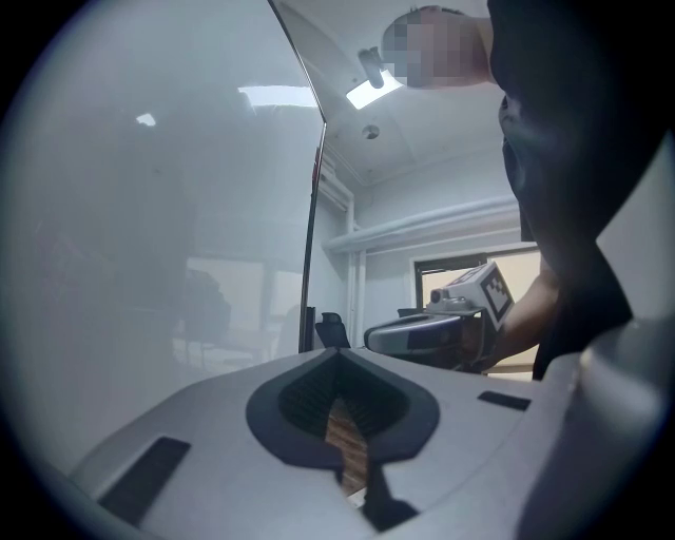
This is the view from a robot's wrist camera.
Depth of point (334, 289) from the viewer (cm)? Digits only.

250

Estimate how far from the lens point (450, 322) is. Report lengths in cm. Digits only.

14

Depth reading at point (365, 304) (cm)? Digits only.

240

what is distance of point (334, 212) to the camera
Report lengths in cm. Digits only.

261

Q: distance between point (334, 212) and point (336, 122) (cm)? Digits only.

135

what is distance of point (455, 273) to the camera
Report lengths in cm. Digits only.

194

